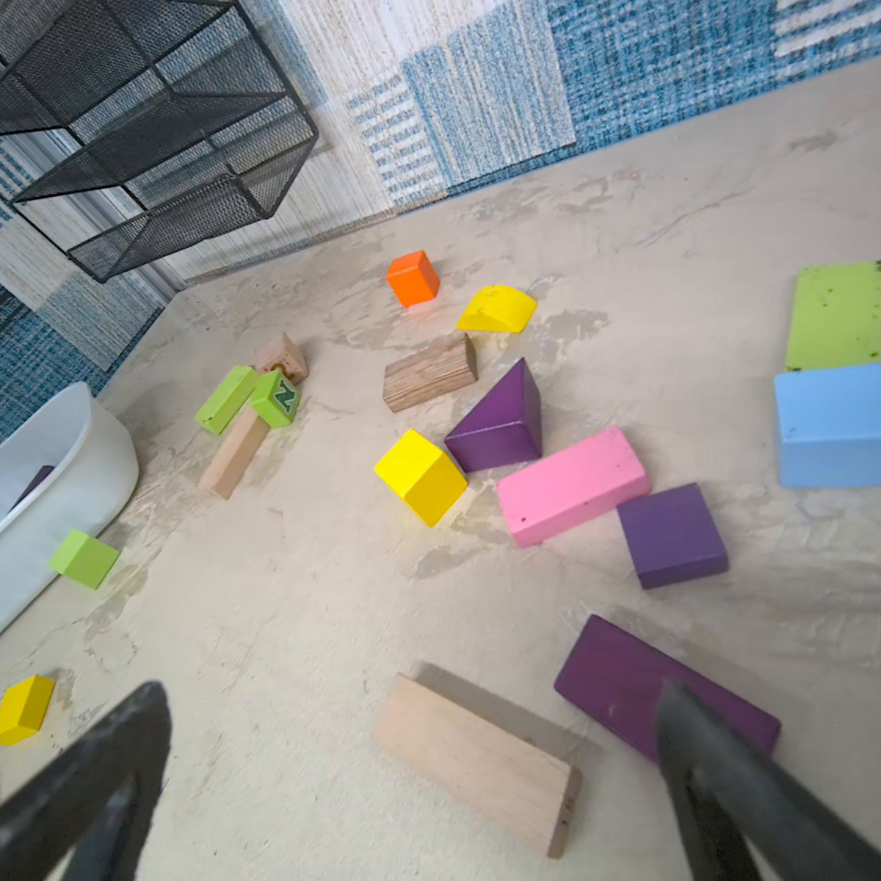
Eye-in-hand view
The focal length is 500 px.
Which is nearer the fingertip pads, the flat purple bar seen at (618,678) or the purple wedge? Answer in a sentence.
That's the flat purple bar.
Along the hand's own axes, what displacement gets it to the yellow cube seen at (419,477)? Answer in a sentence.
The fingertips will meet the yellow cube seen at (419,477) after a gripper-frame move of 0.001 meters to the right, 0.036 meters down and 0.144 meters forward.
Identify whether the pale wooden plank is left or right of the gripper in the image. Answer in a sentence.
For the pale wooden plank, it's right.
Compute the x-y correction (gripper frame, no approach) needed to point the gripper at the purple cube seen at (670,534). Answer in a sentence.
The in-plane displacement from the gripper axis to the purple cube seen at (670,534) amounts to 0.094 meters to the right and 0.024 meters down.
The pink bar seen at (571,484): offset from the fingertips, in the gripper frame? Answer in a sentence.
Using the gripper's own axes, the move from the fingertips to the pink bar seen at (571,484) is 0.067 meters to the right, 0.026 meters down and 0.123 meters forward.
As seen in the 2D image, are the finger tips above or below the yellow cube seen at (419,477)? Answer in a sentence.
In the 2D image, the finger tips are below the yellow cube seen at (419,477).
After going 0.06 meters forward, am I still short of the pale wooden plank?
no
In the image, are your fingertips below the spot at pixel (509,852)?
No.
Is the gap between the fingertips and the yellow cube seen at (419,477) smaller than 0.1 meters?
no
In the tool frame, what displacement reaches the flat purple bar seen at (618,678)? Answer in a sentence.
Move the gripper 0.067 meters to the right, 0.053 meters down and 0.052 meters forward.
